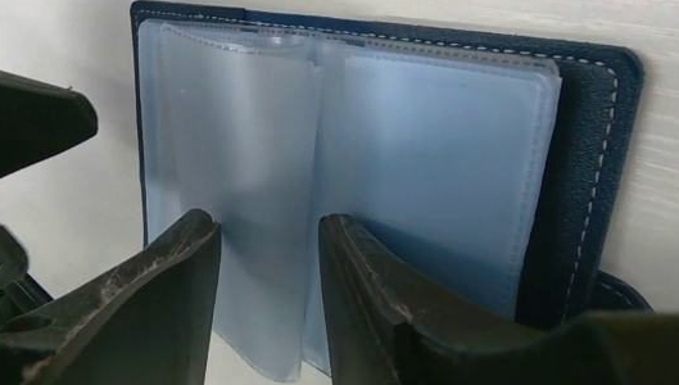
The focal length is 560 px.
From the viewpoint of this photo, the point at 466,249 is 12.6 cm away.
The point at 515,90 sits 11.1 cm from the camera.
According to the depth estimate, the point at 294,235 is 15.9 cm from the camera.
